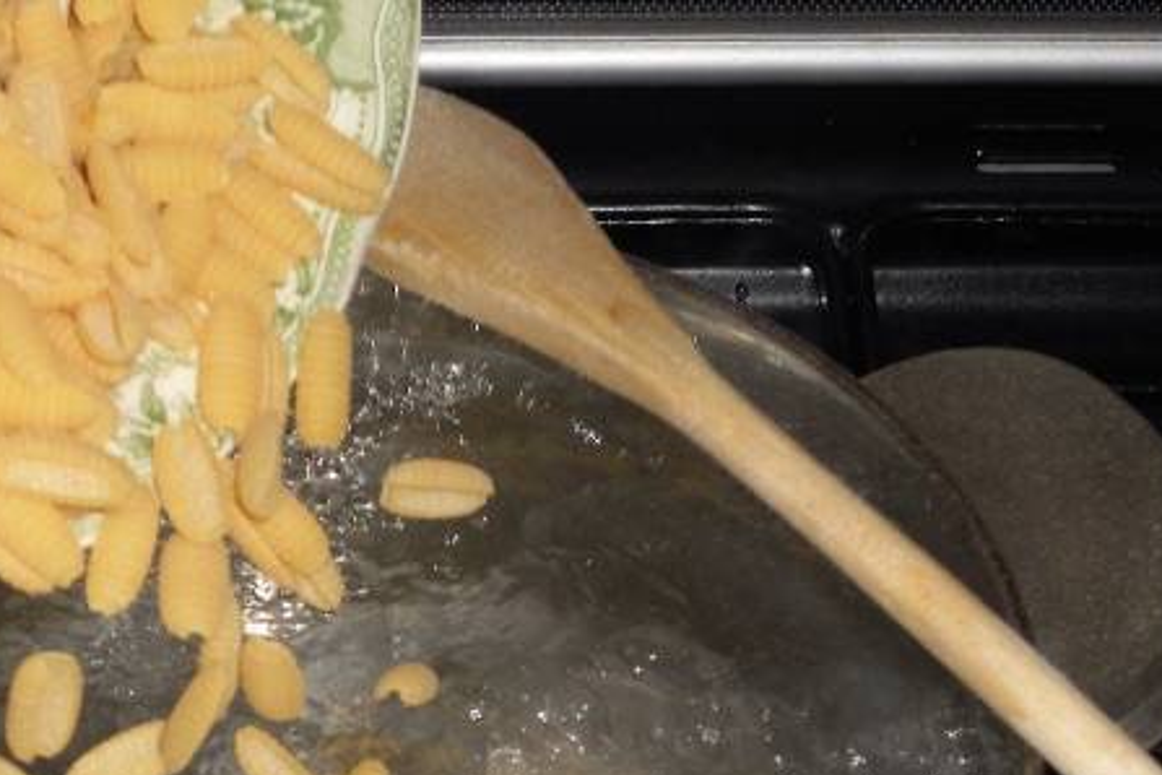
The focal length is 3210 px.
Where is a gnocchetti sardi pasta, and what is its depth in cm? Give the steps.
Pixel: (45, 706)
Opposite edges: (29, 760), (58, 651)
Size in pixels = √((58 − 29)² + (760 − 651)²) = 113 px
Actual size ≈ 1.9 cm
Distance = focal length × actual size ÷ size in pixels = 3210 × 1.9 ÷ 113 = 54.0 cm
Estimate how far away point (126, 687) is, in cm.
57.7
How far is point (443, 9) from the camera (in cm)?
65.0
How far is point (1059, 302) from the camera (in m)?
0.68
